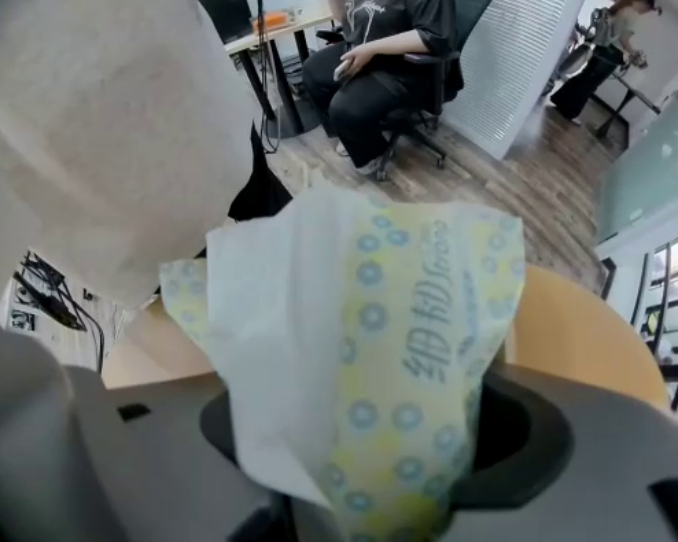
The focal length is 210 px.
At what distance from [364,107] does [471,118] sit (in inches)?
33.46

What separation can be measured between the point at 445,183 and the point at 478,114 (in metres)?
0.563

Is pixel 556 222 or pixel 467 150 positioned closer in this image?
pixel 556 222

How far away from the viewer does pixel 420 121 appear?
1.139 metres

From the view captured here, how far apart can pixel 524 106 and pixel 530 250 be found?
837 millimetres

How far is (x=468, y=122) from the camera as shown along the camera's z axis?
102.3 cm

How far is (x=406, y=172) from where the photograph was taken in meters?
1.125

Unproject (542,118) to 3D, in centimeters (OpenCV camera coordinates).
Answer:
(180.5, -139.8, 103.7)

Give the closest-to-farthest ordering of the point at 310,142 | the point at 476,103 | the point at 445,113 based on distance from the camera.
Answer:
the point at 476,103 < the point at 445,113 < the point at 310,142

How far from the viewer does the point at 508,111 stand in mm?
756

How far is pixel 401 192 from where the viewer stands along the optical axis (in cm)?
109.1

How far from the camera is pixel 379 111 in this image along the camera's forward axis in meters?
0.753

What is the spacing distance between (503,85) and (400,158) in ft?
2.556

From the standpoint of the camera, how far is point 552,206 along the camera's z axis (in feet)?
2.733

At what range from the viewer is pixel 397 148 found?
1.198m

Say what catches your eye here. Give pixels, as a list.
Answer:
- packet (384,358)

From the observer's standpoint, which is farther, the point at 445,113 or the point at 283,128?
the point at 283,128

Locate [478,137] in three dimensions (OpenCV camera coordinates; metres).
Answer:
(0.919, -0.910, 1.041)
